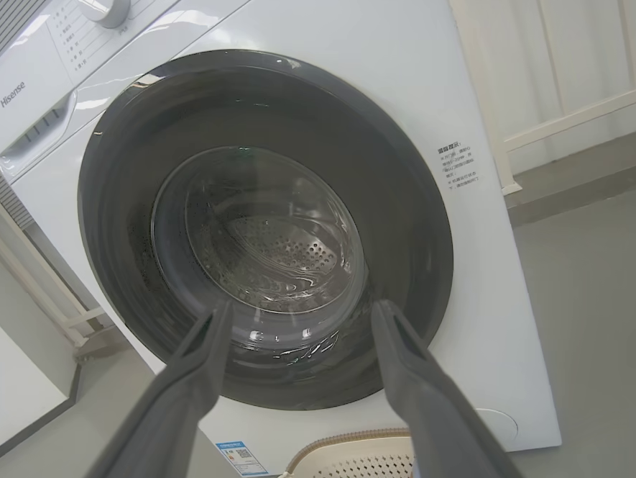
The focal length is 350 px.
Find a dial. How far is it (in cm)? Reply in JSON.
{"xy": [108, 17], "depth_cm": 36.3}
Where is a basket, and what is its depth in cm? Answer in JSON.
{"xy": [361, 462], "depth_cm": 57.8}
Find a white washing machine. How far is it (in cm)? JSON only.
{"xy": [233, 134], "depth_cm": 38.7}
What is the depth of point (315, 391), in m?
0.525
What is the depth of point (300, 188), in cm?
43.3
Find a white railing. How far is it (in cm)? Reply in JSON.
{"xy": [606, 107], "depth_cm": 102.8}
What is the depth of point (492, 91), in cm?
115.4
